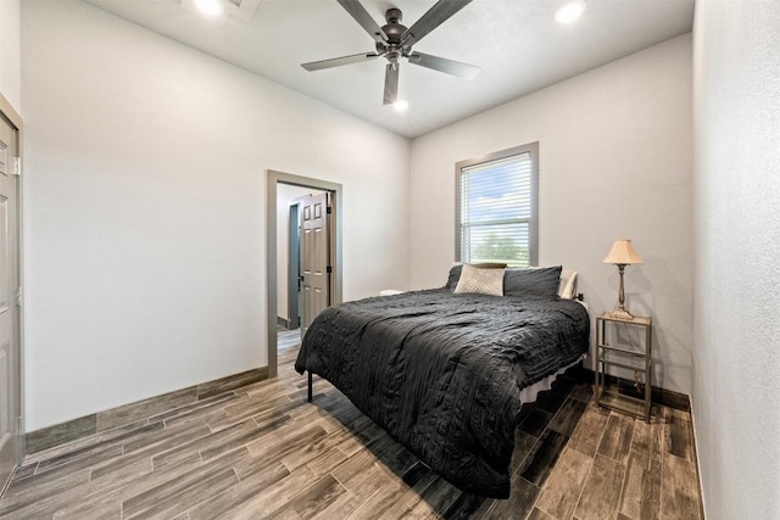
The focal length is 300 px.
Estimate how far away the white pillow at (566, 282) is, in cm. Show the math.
Edge pixels: (569, 269), (567, 299)
Physical size ≈ 30.7 cm
Size in the image = √((569 − 567)² + (299 − 269)²) = 30 px
Distance from the camera = focal length × physical size ÷ size in the image = 300 × 30.7 ÷ 30 = 307.0 cm
